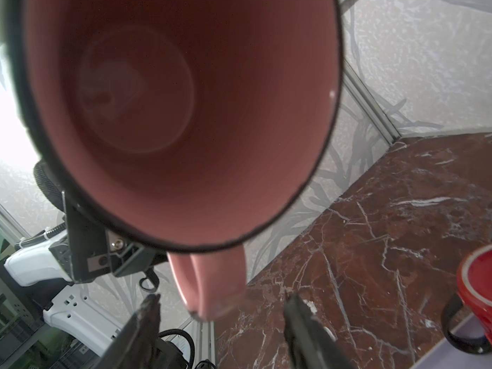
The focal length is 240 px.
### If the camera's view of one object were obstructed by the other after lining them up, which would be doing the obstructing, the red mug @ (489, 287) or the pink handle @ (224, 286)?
The pink handle.

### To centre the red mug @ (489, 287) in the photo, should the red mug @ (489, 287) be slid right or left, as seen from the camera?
Left.

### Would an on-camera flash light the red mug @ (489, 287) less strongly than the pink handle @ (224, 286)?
Yes.

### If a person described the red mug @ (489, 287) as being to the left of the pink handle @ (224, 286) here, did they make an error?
Yes.

